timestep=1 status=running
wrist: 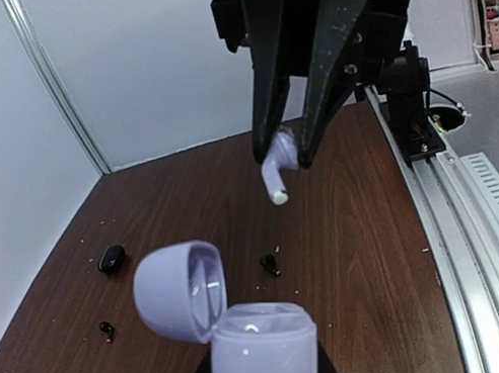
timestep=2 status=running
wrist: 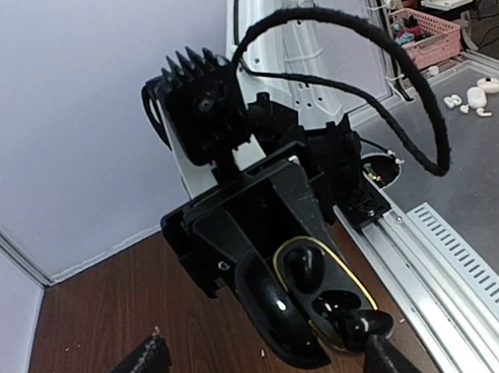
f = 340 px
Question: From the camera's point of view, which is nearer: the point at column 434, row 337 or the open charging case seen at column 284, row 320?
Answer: open charging case seen at column 284, row 320

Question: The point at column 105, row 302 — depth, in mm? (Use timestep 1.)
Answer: 467

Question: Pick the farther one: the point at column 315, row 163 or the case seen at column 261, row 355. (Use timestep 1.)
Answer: point at column 315, row 163

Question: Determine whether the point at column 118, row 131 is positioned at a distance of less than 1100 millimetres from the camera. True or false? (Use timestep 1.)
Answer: true

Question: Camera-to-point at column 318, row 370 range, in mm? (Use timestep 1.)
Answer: 73

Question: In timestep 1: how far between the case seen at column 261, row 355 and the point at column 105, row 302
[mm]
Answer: 481

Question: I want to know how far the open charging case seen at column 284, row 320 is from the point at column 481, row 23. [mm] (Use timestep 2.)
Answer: 3431

